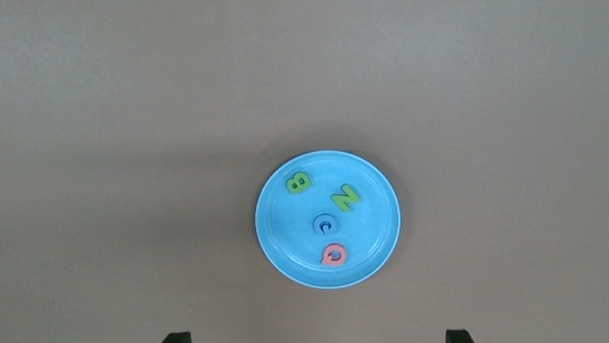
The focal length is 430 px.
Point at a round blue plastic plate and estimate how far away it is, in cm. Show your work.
Pixel: (328, 219)
Edges: (255, 219), (399, 219)
Span in pixels = 399 - 255 = 144 px
Physical span ≈ 19.7 cm
Distance = focal length × physical span / span in pixels = 430 × 19.7 / 144 = 58.8 cm
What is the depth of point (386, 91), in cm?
57.2
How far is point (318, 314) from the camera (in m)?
0.64
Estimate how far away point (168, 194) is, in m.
0.60
